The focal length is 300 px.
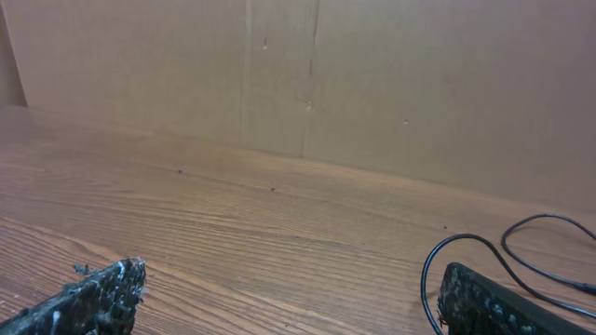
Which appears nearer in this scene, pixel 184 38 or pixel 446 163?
pixel 446 163

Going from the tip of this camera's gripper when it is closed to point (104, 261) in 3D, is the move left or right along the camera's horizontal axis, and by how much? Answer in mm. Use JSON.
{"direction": "left", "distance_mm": 222}

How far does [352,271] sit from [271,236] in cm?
11.6

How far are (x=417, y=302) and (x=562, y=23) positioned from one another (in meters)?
0.477

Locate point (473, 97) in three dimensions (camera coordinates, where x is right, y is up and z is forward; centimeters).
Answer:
(31.2, 12.1, 52.7)

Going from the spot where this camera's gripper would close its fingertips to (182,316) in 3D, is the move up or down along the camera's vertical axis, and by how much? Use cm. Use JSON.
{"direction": "down", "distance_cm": 11.1}

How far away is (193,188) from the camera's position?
514mm

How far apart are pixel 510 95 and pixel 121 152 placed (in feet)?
2.440

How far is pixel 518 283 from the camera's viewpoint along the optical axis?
36.1 centimetres

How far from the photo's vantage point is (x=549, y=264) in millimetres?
396

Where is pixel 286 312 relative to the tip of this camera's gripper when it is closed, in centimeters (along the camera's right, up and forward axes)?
(-0.9, -11.3, 20.9)

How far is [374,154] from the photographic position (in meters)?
0.614

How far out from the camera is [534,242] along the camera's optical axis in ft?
1.437

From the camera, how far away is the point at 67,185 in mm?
492

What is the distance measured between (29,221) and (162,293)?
9.66 inches

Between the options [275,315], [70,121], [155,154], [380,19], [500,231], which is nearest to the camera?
[275,315]

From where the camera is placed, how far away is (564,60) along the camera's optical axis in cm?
47.3

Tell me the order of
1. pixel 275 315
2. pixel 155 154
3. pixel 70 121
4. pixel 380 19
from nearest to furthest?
pixel 275 315 < pixel 380 19 < pixel 155 154 < pixel 70 121

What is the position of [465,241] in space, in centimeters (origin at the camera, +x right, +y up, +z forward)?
(24.2, -10.8, 42.9)

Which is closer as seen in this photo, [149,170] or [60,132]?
[149,170]

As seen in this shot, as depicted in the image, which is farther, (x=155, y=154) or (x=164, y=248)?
(x=155, y=154)

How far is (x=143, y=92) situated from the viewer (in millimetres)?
726

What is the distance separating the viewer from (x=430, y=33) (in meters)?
0.513

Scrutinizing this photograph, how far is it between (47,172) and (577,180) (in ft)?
3.058

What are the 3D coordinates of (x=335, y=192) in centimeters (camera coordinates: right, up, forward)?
(7.1, -4.6, 53.4)

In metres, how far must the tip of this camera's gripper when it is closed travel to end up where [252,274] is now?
0.271

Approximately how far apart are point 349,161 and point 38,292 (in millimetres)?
518
